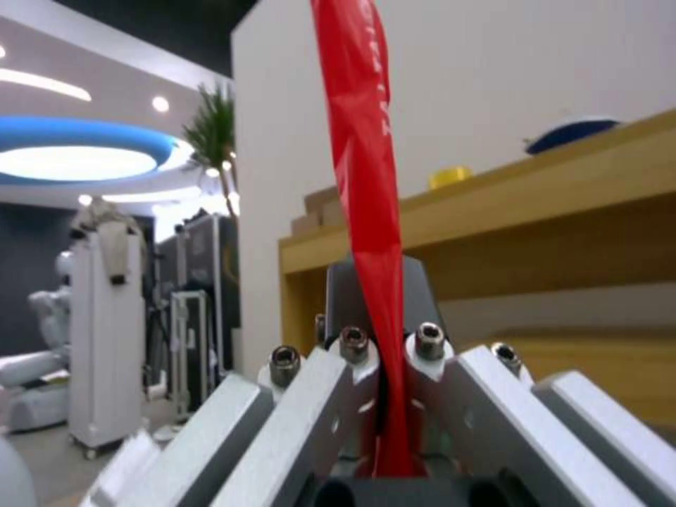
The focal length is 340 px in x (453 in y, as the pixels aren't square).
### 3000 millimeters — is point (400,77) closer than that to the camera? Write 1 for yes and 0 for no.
1

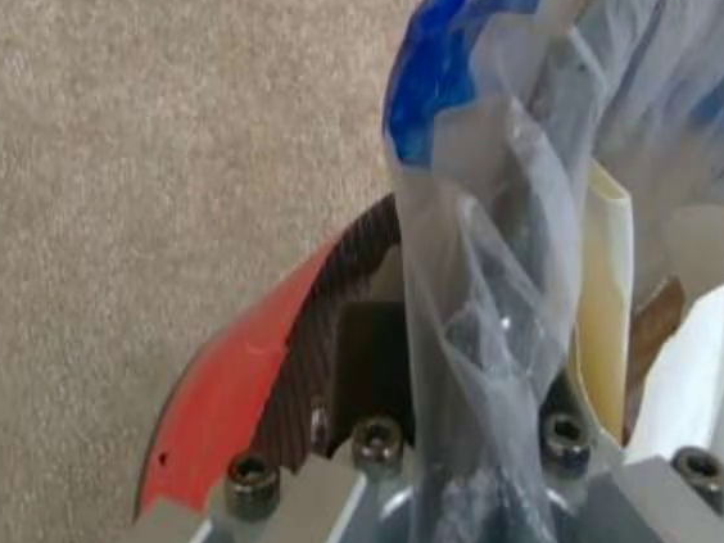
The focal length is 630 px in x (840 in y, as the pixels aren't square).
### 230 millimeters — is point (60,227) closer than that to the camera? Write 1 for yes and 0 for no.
0

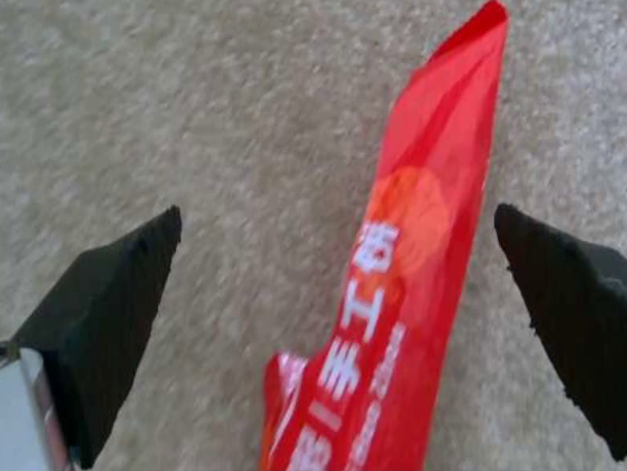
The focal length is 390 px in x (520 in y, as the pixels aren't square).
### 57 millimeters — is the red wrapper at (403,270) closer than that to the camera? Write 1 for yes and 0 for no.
0

